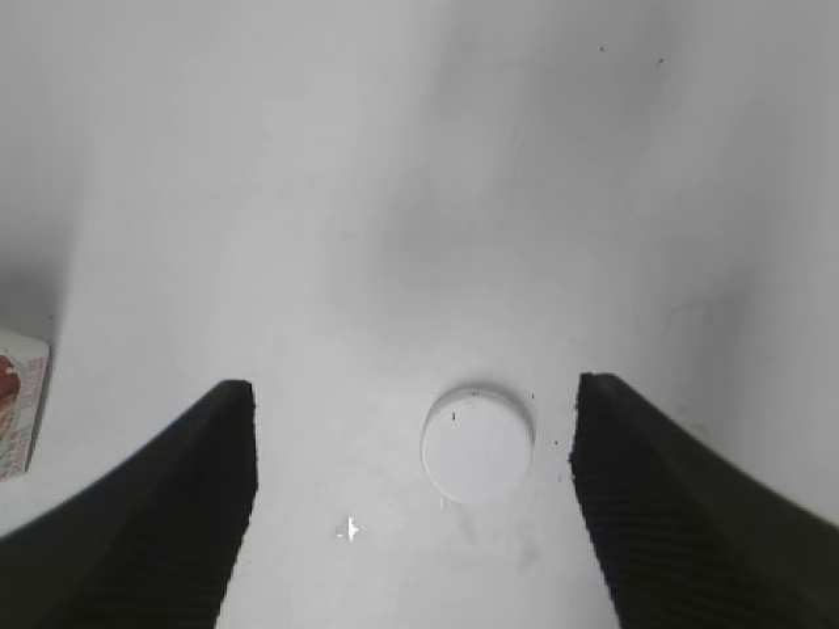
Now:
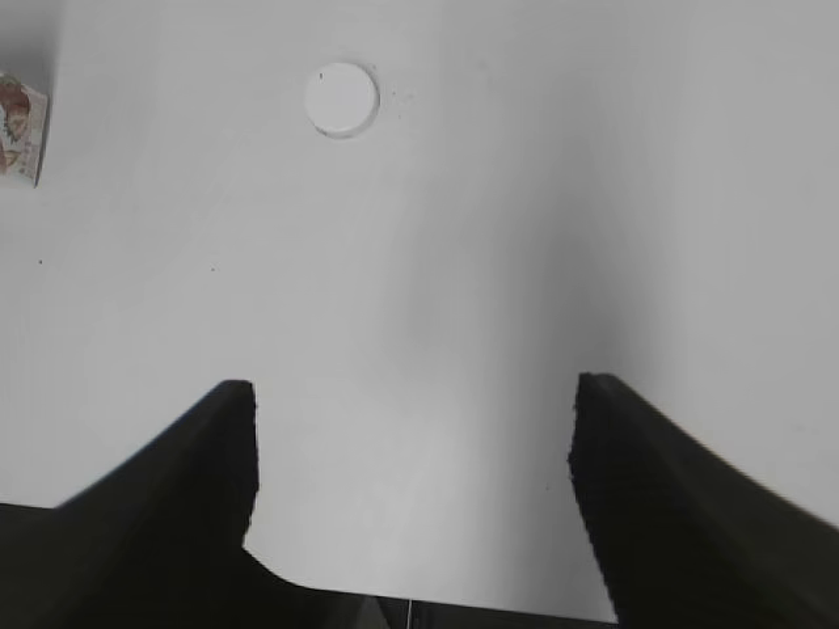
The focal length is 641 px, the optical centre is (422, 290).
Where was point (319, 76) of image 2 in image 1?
[450, 417]
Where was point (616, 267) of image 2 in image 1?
out of view
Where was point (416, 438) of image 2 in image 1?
out of view
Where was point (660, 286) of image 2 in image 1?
out of view
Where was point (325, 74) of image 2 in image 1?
[458, 413]
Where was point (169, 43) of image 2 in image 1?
[235, 303]
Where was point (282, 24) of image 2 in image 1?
[407, 307]
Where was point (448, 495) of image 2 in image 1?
out of view
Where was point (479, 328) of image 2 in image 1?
out of view
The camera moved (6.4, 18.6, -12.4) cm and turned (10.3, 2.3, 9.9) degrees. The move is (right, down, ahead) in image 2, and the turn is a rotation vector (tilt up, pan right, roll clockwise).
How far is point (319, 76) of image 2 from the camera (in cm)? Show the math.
In image 1: (450, 417)
Lens distortion: small
Corrected for the turn = (450, 417) rotated by (-10.3, -2.3, -9.9) degrees = (458, 537)
Parallax in y = 537 - 76 = 461 px
Pixels from centre = 537 - 290 = 247 px
Depth = (focal length * move down - pixels from centre * move ahead) / parallax = (641 * 18.6 - 247 * (-12.4)) / 461 = (11922.6 - (-3062.8)) / 461 = 14985.4 / 461 = 32.5 cm
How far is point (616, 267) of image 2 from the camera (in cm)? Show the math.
In image 1: out of view, so can't triangulate
Estimated depth ≈ 31.8 cm
